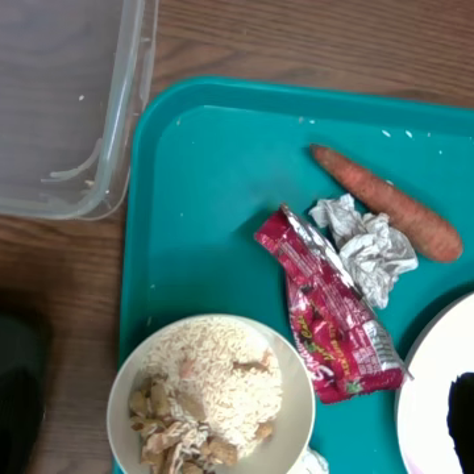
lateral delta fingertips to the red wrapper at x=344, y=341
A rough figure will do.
6 centimeters right
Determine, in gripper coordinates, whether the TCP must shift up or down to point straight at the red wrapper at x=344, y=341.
down
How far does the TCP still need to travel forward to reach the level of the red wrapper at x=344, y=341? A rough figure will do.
15 centimeters
